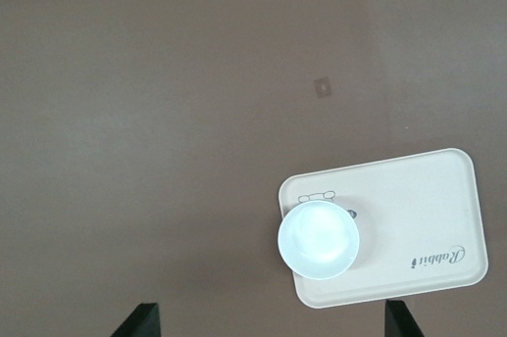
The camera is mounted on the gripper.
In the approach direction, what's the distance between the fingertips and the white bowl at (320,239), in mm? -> 428 mm or so.
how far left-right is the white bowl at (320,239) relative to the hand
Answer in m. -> That's 0.044 m right.
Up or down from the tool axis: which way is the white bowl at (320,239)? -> You'd move down.
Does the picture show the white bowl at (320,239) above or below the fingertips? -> In the picture, the white bowl at (320,239) is above the fingertips.
